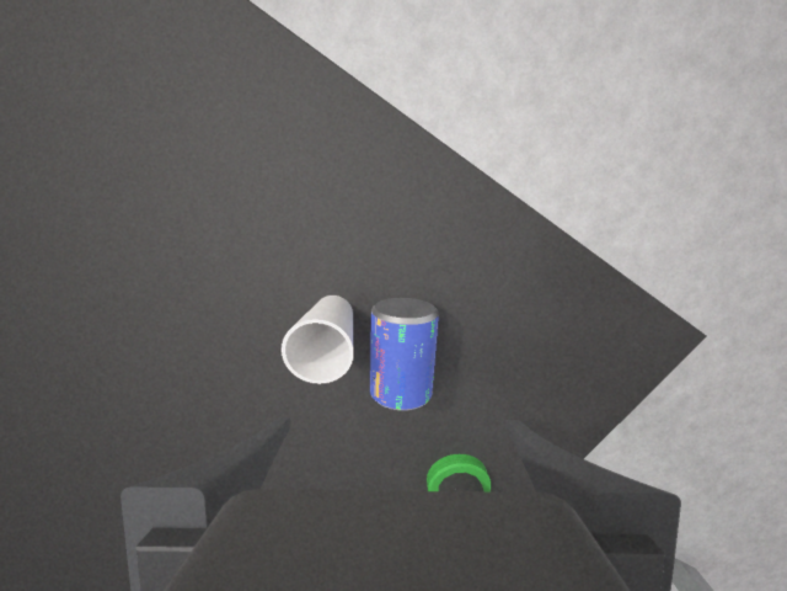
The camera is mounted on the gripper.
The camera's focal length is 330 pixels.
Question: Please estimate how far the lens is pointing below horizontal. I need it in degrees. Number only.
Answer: 72

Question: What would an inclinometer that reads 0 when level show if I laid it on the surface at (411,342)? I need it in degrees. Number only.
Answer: 9

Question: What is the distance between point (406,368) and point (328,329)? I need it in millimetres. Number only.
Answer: 115

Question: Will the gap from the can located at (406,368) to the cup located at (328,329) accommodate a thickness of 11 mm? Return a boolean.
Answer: true

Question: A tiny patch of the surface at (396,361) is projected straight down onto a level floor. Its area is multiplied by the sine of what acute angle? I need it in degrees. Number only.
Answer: 76

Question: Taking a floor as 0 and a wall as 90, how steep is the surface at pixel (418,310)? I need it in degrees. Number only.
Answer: 90

